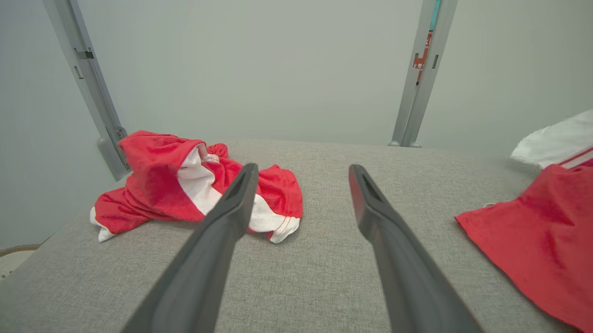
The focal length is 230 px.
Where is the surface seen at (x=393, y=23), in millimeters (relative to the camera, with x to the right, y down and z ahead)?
(243, -341, 550)

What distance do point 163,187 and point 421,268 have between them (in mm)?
237

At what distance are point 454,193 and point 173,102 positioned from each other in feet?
2.551

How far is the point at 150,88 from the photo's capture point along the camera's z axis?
71.2 centimetres

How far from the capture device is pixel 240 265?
20.6cm

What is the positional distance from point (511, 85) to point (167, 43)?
95.9 centimetres

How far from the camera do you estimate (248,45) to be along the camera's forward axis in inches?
24.24

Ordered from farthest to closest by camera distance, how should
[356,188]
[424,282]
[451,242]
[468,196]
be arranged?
[468,196] → [451,242] → [356,188] → [424,282]

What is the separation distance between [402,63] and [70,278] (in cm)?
73.2

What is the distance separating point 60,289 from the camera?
0.189 m

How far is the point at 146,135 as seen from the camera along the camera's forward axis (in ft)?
0.831

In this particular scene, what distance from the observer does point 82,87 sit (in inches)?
24.07

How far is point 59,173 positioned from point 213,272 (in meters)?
0.794

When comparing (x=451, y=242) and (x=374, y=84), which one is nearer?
(x=451, y=242)

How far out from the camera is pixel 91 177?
66.8cm

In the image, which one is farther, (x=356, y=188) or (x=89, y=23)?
(x=89, y=23)

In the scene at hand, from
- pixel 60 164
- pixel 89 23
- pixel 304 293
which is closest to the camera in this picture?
pixel 304 293

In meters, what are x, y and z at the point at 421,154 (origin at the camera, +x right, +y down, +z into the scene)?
(0.215, -0.010, 0.382)

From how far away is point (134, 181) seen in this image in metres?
0.249

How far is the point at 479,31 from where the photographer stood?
53.3 cm

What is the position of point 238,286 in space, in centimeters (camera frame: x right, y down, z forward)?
(-4.8, 10.7, 19.0)

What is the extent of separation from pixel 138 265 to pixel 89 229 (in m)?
0.101

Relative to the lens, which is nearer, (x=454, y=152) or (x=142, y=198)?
(x=142, y=198)
